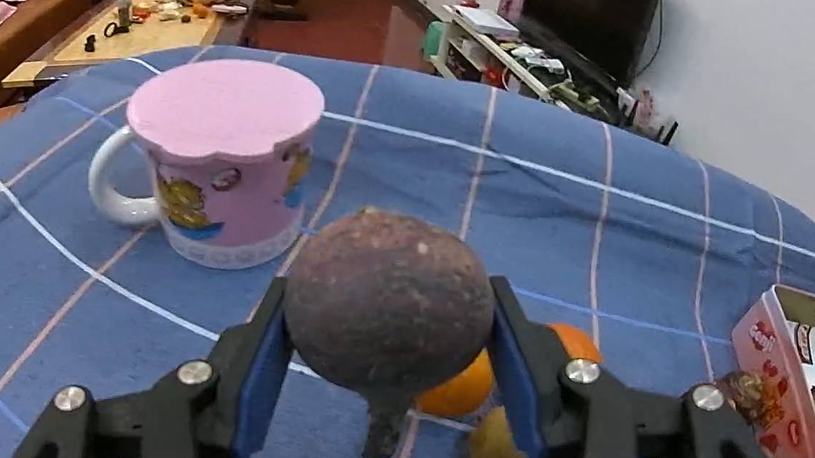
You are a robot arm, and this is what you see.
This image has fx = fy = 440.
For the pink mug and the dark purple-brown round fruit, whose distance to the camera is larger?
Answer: the pink mug
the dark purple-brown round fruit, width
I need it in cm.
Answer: 4.6 centimeters
